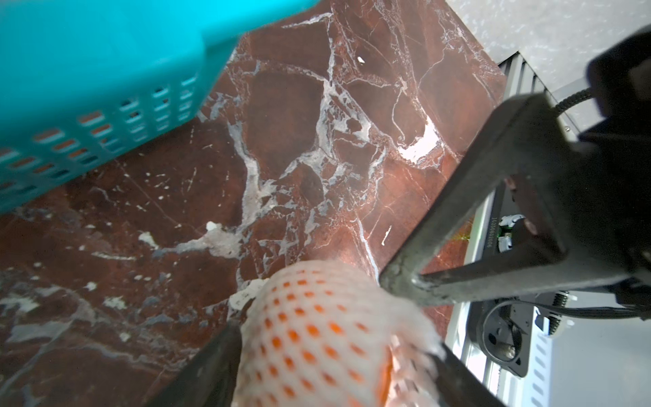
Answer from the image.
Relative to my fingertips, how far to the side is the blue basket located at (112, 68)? Roughly 1.3 in left for the blue basket located at (112, 68).
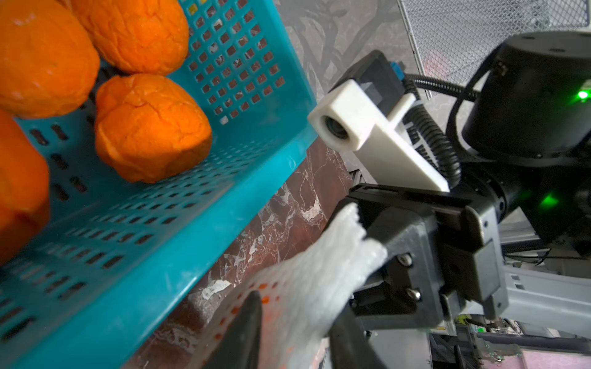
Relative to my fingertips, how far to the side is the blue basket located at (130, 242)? Roughly 2.4 in left for the blue basket located at (130, 242).
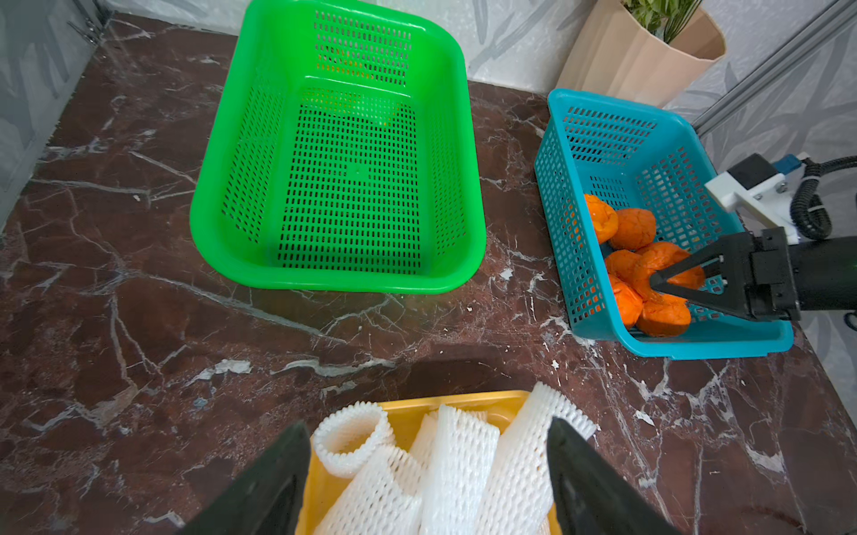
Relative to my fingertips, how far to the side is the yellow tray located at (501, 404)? Roughly 3.0 in right for the yellow tray located at (501, 404).
